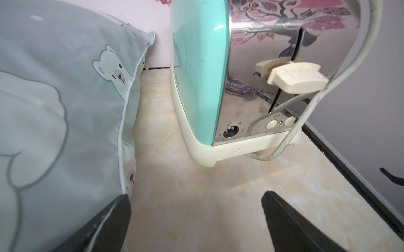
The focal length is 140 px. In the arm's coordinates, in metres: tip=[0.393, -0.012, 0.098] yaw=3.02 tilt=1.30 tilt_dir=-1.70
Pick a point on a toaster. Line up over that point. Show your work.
Toaster: pixel (196, 76)
Going straight down, the gripper lands at: (196, 237)
Offset right in the image ≈ -0.004 m
Offset up in the image ≈ 0.092 m
Image right, in the arm's axes = (cos(yaw), sin(yaw)) = (cos(3.02), sin(3.02)) = (-0.993, 0.121)
Image up, in the arm's axes = (-sin(yaw), cos(yaw)) = (-0.121, -0.993)
Move = offset right × image right + offset up × image up = -0.004 × (-0.993, 0.121) + 0.092 × (-0.121, -0.993) = (-0.007, -0.092) m
Target = tip + move = (0.393, -0.012) + (-0.007, -0.092) = (0.386, -0.104) m
Distance to move = √((-0.007)² + (-0.092)²) = 0.092 m
Lined up already (within 0.02 m)? 0.092 ≥ 0.02, so no
